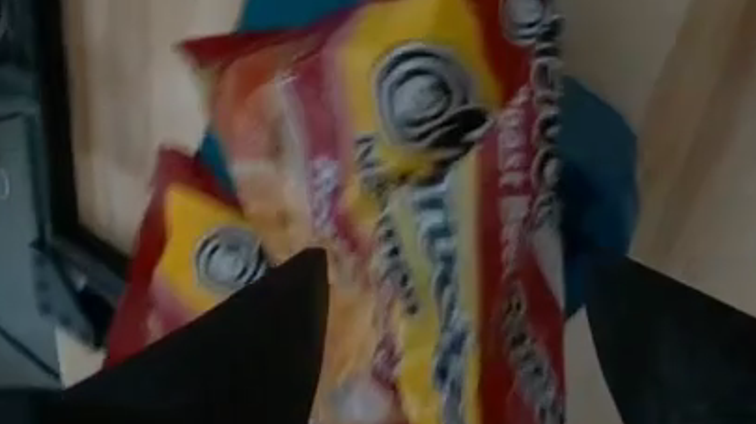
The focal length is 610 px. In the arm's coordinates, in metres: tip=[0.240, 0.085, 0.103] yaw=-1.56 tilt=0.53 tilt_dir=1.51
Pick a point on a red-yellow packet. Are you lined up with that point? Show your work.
Red-yellow packet: at (198, 258)
Spot straight below the gripper: (485, 268)
Gap right in the image ≈ -0.099 m
Gap up in the image ≈ -0.027 m
Image right, in the arm's axes = (cos(yaw), sin(yaw)) = (cos(-1.56), sin(-1.56)) = (0.011, -1.000)
Image up, in the arm's axes = (-sin(yaw), cos(yaw)) = (1.000, 0.011)
Move = gap right × image right + gap up × image up = -0.099 × (0.011, -1.000) + (-0.027) × (1.000, 0.011) = (-0.028, 0.099) m
New position = tip + move = (0.240, 0.085) + (-0.028, 0.099) = (0.212, 0.184) m
Length of the move = √((-0.028)² + 0.099²) = 0.103 m
Lined up (within 0.02 m)? 0.103 ≥ 0.02, so no
